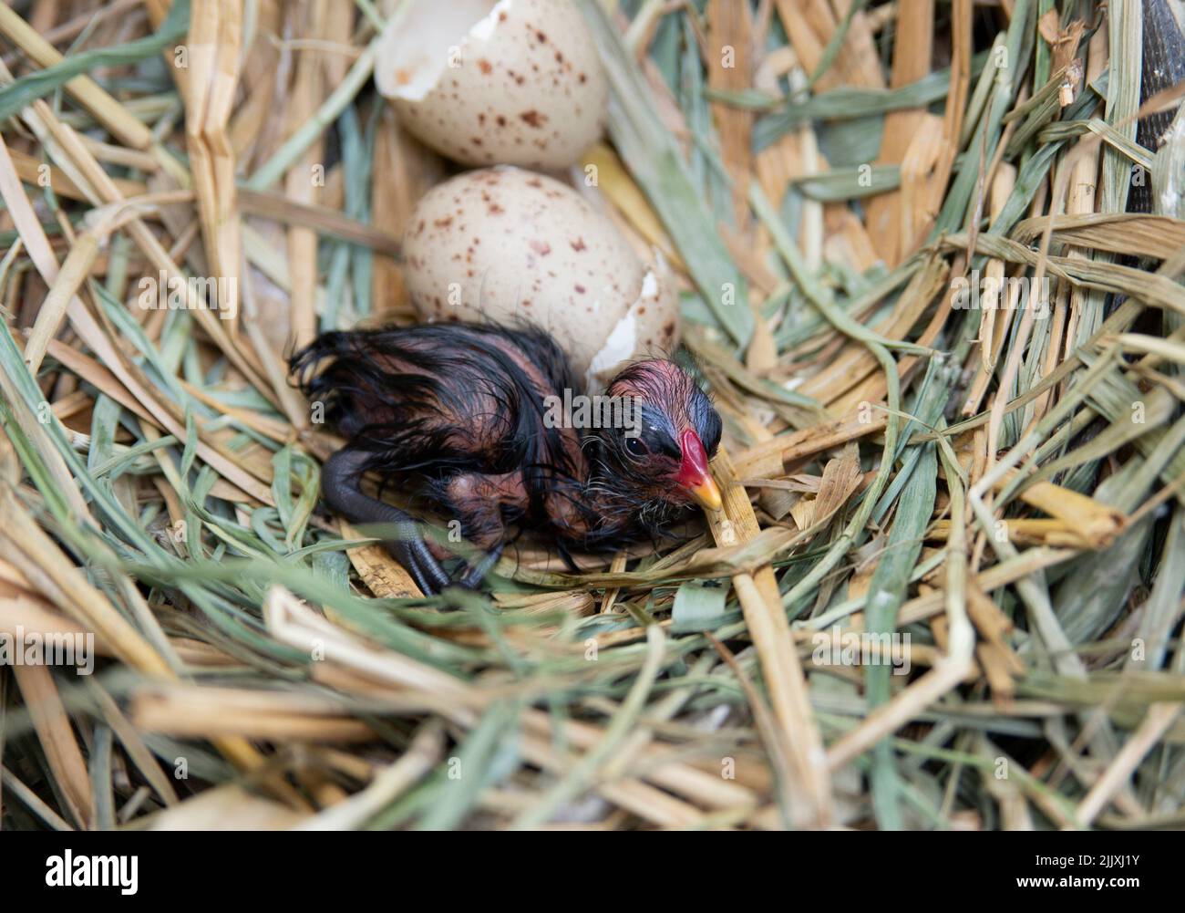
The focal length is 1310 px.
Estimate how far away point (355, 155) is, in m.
0.21
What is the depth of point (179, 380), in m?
0.19
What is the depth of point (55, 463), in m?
0.16
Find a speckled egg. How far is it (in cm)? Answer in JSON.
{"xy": [538, 268], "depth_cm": 18.2}
